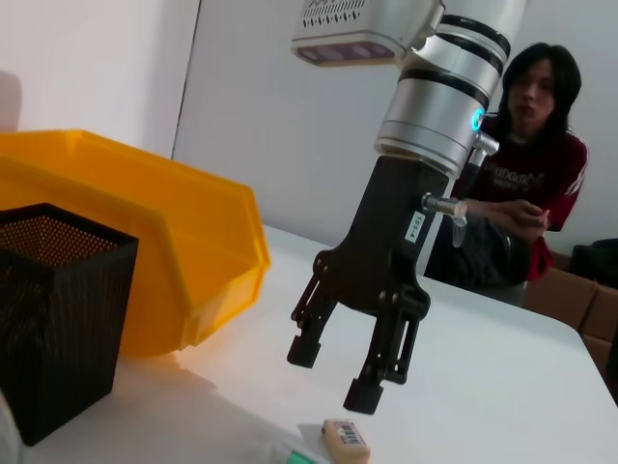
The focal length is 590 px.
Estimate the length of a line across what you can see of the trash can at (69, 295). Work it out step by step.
Actual size: about 12.6 cm
Edge pixels: (69, 212), (69, 420)
Size in the image = 420 - 212 = 208 px
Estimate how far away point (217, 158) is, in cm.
85.4
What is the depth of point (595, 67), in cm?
253.9
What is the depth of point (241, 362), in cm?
46.6
